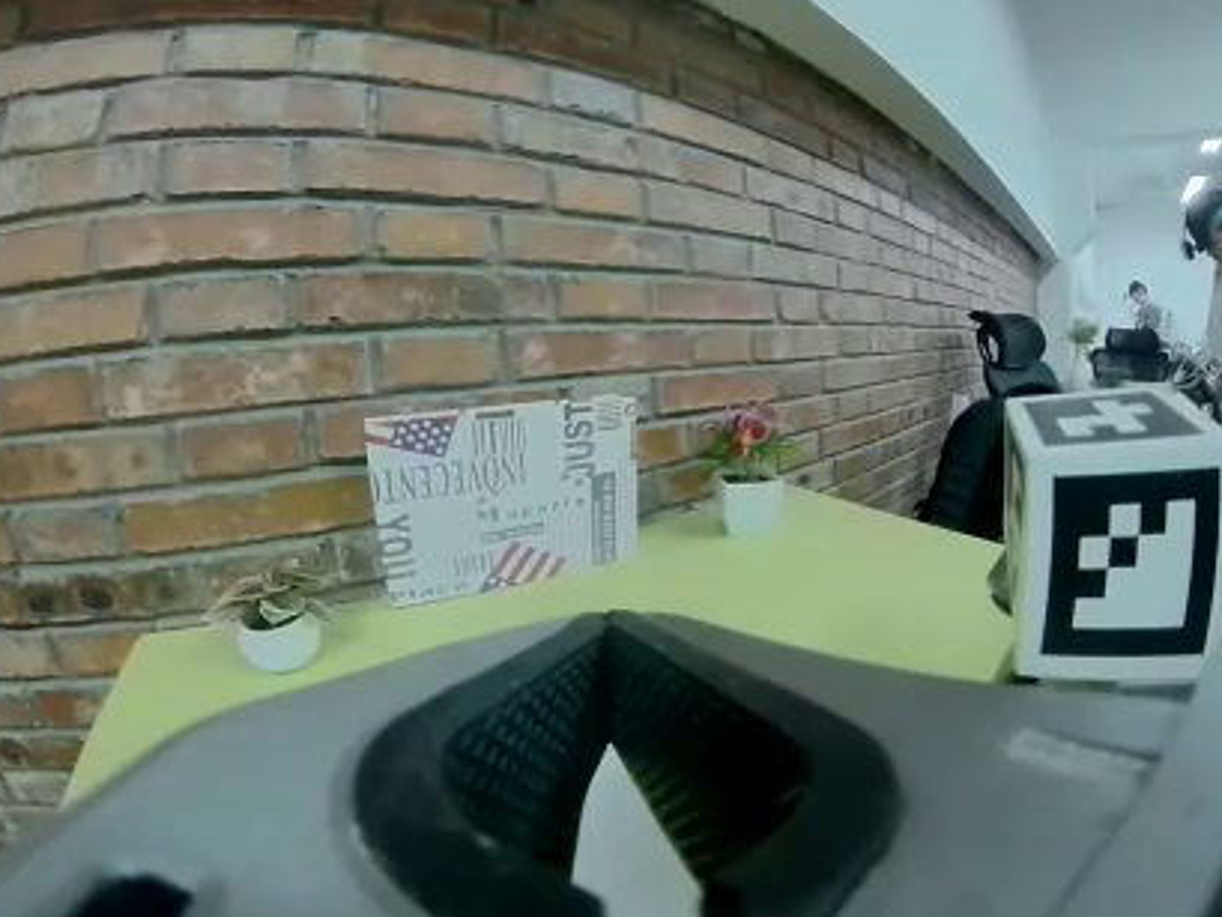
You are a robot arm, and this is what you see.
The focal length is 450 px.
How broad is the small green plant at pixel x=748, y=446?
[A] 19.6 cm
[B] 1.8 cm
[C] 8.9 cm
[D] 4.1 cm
C

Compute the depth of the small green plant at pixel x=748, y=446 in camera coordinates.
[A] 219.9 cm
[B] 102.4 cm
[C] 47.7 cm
C

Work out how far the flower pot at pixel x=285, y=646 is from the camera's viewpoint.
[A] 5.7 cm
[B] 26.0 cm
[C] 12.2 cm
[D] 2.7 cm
B

